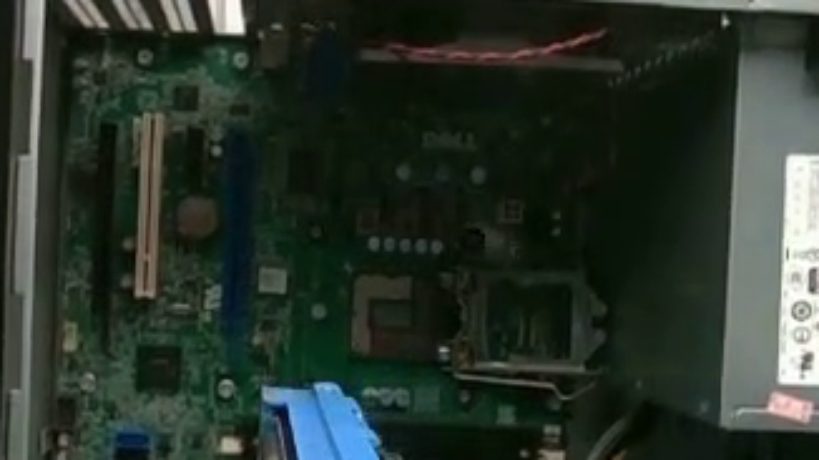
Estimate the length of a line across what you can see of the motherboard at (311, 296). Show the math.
Physical span: about 24.8 cm
Edge pixels: (62, 287), (599, 307)
Span in the image = sqrt((599 - 62)^2 + (307 - 287)^2) = 537 px
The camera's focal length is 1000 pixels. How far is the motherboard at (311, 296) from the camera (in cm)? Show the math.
Distance = focal length * physical span / span in the image = 1000 * 24.8 / 537 = 46.2 cm
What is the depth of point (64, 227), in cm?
46.9
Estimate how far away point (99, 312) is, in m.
0.467
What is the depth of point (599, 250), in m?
0.459
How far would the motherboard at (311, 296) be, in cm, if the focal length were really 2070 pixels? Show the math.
Distance = focal length * physical span / span in the image = 2070 * 24.8 / 537 = 95.6 cm
